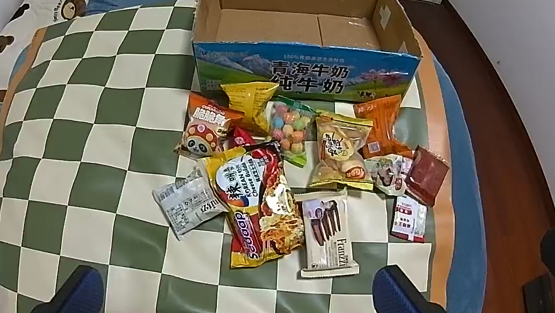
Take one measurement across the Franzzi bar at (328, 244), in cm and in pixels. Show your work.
Real size ≈ 11.7 cm
Edge pixels: (325, 192), (330, 276)
Size in pixels = √((330 - 325)² + (276 - 192)²) = 84 px
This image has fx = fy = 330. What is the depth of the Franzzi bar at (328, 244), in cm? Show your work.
Distance = focal length · real size / size in pixels = 330 · 11.7 / 84 = 46.0 cm
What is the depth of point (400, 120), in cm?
49.4
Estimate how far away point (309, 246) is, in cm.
42.8
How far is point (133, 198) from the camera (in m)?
0.475
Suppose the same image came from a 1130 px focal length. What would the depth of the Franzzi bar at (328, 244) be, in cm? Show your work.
Distance = focal length · real size / size in pixels = 1130 · 11.7 / 84 = 157.4 cm
